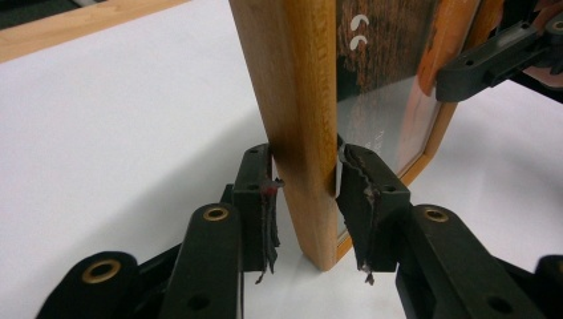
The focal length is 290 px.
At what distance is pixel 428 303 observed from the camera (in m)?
0.066

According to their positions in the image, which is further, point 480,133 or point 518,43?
point 480,133

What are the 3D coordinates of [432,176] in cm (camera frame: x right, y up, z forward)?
(13.1, -1.5, 24.6)

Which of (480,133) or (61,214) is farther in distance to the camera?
(480,133)

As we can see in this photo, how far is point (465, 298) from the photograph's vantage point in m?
0.046

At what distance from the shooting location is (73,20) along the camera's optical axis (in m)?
0.325

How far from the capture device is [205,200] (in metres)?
0.193

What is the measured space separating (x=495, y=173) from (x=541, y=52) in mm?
163

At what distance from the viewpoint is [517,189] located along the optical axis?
0.827 feet

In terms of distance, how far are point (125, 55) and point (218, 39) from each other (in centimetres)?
9.6

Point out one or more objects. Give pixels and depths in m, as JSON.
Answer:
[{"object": "pale wooden rail", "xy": [296, 125], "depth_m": 0.080}]

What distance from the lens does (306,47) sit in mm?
63

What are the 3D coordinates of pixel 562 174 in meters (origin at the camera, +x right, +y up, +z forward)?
(0.270, -0.015, 0.274)

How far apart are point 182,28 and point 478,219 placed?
13.34 inches

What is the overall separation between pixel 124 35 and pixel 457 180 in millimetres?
347

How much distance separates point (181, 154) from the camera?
0.212m

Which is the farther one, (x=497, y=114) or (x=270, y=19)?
(x=497, y=114)

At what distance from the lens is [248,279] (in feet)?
0.547
